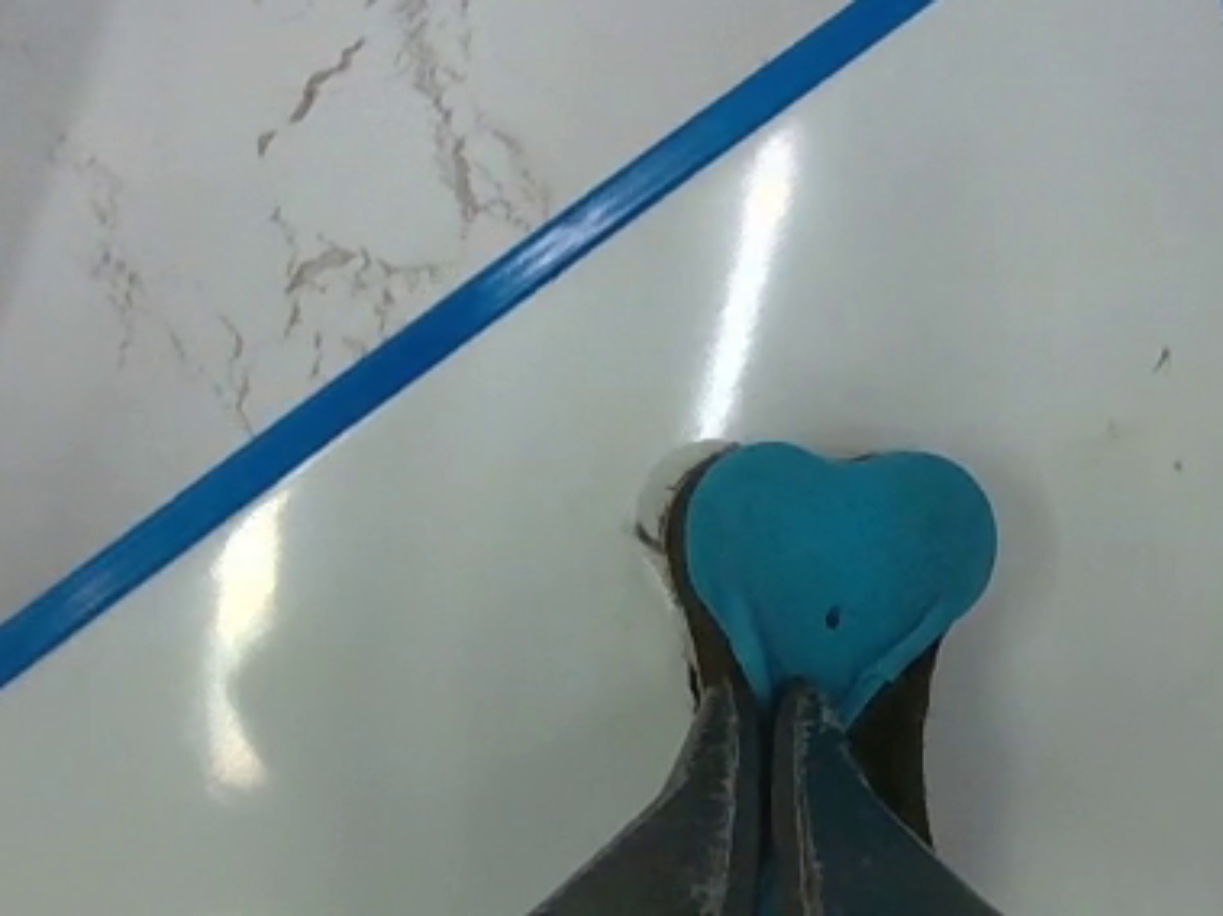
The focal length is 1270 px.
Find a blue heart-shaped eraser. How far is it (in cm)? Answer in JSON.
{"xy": [834, 572], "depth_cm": 14.5}
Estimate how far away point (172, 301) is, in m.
0.333
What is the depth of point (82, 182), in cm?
35.1
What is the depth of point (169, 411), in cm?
32.1
